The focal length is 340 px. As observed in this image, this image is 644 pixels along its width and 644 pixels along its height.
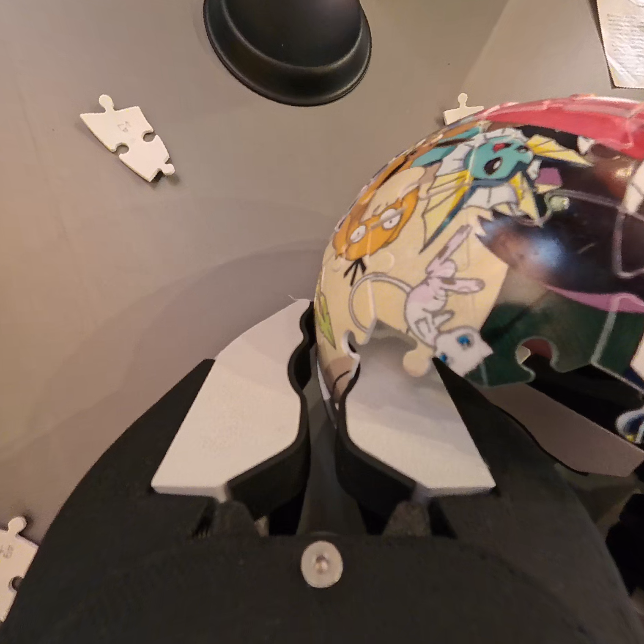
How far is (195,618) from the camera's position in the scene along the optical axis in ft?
0.14

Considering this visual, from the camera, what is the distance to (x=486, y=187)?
0.07 meters

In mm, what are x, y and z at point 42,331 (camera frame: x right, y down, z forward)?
(-119, 5, 145)

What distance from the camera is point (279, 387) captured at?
8.5 cm

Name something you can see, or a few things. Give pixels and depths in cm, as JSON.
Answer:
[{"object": "half-built ball", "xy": [533, 273], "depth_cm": 6.0}]

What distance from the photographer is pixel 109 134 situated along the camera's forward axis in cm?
16.1

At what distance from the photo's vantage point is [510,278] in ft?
0.20

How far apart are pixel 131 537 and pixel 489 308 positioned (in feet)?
0.24

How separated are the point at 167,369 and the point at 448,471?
0.13 meters

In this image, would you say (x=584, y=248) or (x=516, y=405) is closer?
(x=584, y=248)

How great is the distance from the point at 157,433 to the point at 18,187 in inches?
5.92

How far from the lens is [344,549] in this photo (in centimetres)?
5.0

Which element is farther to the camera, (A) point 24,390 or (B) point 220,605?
(A) point 24,390

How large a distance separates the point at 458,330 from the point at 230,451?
0.05 meters

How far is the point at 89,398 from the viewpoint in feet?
0.48

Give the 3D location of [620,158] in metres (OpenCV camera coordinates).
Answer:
(0.055, -0.030, 0.063)

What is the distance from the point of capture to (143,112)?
6.62 inches

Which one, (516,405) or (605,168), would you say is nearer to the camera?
(605,168)
